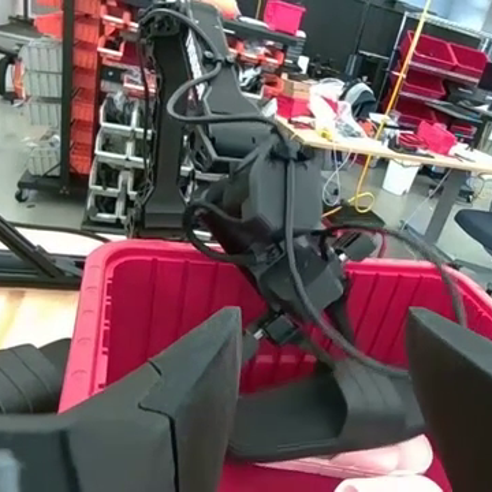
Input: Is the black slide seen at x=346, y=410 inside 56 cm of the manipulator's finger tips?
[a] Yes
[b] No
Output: [a]
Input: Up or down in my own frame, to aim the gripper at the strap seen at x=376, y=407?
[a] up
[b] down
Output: [b]
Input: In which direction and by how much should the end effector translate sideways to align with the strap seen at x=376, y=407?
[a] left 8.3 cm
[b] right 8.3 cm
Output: [b]
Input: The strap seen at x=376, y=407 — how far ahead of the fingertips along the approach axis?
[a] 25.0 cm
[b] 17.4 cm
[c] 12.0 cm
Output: [a]
